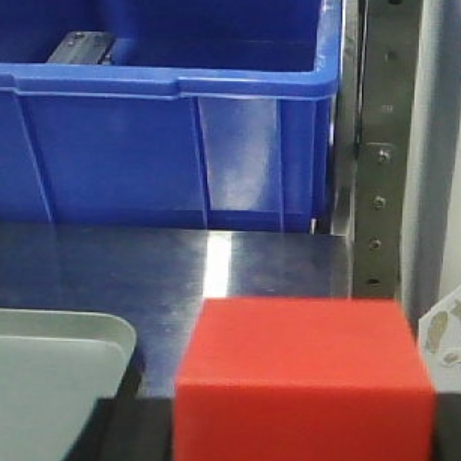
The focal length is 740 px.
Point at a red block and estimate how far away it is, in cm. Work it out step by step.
Location: (305, 404)
Edge pixels: (174, 449), (427, 454)
Apparent size = √((427 - 174)² + (454 - 449)²) = 253 px
True size ≈ 3.3 cm
Distance = focal length × true size / apparent size = 740 × 3.3 / 253 = 9.7 cm
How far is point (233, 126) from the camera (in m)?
0.569
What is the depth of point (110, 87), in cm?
54.1
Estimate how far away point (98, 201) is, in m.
0.620
